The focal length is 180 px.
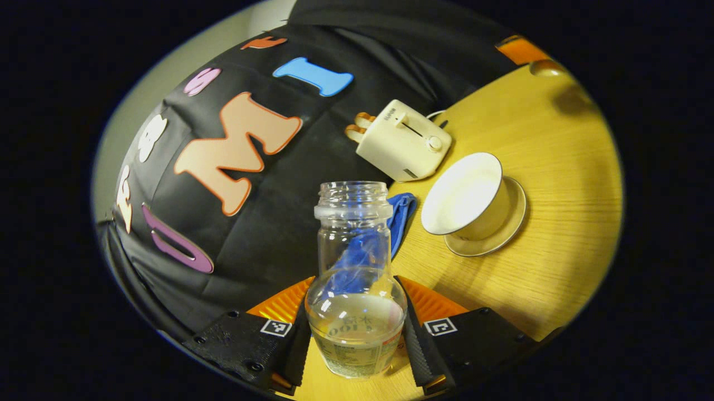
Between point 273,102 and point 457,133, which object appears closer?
point 457,133

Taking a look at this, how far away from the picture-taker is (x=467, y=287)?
0.12 m

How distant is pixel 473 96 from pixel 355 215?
19.93 inches

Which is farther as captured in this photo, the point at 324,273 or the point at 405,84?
the point at 405,84

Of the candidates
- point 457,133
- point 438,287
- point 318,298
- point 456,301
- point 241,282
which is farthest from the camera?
point 241,282

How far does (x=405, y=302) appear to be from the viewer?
3.40 inches

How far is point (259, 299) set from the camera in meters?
0.42

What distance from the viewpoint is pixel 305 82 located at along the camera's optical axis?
0.42 meters

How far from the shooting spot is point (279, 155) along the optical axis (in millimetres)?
415

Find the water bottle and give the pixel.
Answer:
[355, 289]

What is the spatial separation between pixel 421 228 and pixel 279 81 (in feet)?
2.08

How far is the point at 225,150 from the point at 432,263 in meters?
0.53

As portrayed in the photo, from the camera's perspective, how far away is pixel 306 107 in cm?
42.9

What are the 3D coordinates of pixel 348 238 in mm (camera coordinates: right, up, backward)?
(-4, -20, -88)

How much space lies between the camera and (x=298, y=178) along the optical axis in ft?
1.42

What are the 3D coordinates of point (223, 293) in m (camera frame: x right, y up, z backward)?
(-0.424, -0.331, -0.380)

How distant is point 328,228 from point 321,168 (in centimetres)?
38.2

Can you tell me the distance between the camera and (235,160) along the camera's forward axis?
1.231 feet
